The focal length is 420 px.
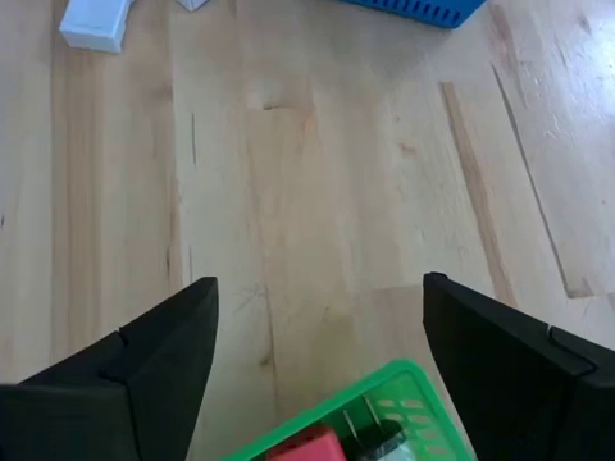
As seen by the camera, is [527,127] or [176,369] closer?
[176,369]

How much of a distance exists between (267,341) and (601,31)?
1.100 ft

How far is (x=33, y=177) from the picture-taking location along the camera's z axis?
0.776 ft

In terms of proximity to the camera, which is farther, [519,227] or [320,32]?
[320,32]

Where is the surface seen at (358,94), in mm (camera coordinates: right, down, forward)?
(33, -91, 279)

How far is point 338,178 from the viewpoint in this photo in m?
0.260

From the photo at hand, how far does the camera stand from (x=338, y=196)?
0.256 meters

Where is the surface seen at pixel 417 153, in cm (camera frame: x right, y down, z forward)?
(7.0, -5.0, 27.1)

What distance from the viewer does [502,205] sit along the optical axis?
26.8 cm

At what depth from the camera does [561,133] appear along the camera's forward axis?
288 mm

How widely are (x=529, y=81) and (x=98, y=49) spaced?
296 millimetres

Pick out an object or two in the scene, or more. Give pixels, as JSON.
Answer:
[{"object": "green tray", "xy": [376, 389]}]

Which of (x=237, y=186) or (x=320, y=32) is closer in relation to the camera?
(x=237, y=186)

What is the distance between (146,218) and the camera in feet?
0.781

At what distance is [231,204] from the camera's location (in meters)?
0.247

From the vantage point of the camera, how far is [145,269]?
23.0 centimetres

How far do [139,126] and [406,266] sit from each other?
0.606ft

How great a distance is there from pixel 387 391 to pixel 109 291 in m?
0.155
